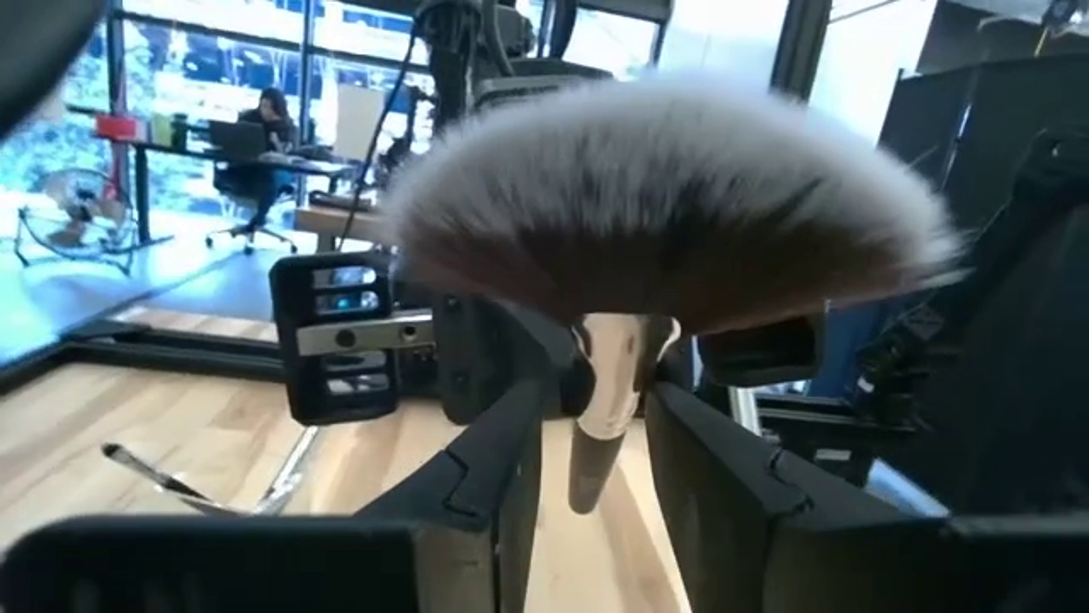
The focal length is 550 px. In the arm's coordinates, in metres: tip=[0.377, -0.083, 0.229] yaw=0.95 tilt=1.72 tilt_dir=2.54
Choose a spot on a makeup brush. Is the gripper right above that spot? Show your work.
Makeup brush: pixel (652, 194)
Where the gripper would land: (599, 407)
Gap right in the image: about 0.000 m
Gap up in the image: about -0.024 m, after correcting for the viewing angle (in raw pixels, the point is above the landing spot)
Image right, in the arm's axes = (cos(yaw), sin(yaw)) = (cos(0.95), sin(0.95)) = (0.582, 0.813)
Image up, in the arm's axes = (-sin(yaw), cos(yaw)) = (-0.813, 0.582)
Move = gap right * image right + gap up * image up = 0.000 * (0.582, 0.813) + (-0.024) * (-0.813, 0.582) = (0.020, -0.014) m
New position = tip + move = (0.377, -0.083) + (0.020, -0.014) = (0.397, -0.097) m
Distance to move = sqrt(0.020^2 + (-0.014)^2) = 0.024 m
Lined up (within 0.02 m)? 0.024 >= 0.02, so no
